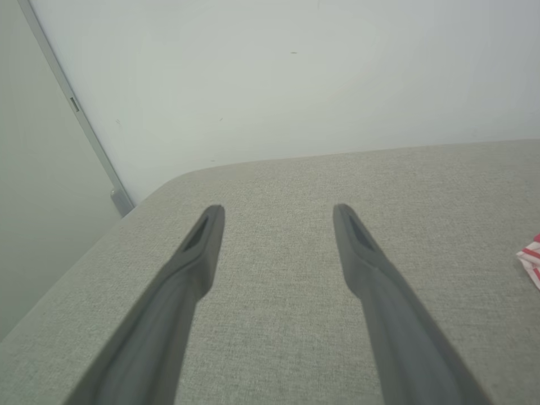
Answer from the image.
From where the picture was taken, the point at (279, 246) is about 29.3 cm away.
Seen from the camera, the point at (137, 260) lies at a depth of 34.1 cm.
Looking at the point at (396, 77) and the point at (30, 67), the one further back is the point at (30, 67).
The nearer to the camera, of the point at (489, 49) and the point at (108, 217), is the point at (489, 49).
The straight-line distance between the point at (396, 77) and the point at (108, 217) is 89.5 cm.
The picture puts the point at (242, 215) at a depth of 36.0 cm.
